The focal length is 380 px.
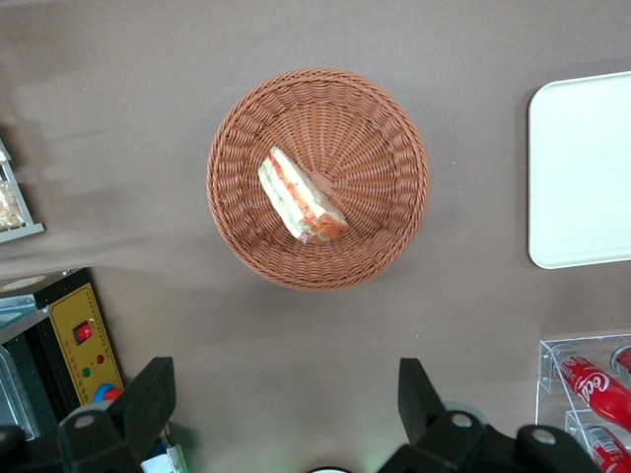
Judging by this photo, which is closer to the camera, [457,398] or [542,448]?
[542,448]

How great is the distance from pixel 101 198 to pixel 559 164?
668 millimetres

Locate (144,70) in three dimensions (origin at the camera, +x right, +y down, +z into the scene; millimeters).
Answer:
(-240, -236, 524)

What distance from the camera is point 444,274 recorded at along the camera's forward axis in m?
0.584

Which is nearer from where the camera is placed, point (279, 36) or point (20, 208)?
point (279, 36)

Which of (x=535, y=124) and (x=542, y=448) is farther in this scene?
(x=535, y=124)

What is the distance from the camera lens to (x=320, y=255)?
0.567 metres

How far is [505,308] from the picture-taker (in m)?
0.595

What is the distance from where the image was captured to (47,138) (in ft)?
1.802

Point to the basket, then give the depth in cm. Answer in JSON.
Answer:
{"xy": [318, 177], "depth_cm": 53.9}

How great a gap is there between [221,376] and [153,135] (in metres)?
0.397

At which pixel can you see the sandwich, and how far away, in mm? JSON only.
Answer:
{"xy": [299, 195], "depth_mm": 459}

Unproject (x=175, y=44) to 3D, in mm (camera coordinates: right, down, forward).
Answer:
(-194, -267, 515)

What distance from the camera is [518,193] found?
1.808 ft

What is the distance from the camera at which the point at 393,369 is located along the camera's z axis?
24.65 inches

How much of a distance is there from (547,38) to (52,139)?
2.293 ft

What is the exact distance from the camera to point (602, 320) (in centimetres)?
59.5

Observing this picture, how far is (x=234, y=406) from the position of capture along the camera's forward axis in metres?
0.651

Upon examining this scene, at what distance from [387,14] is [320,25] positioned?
89 millimetres
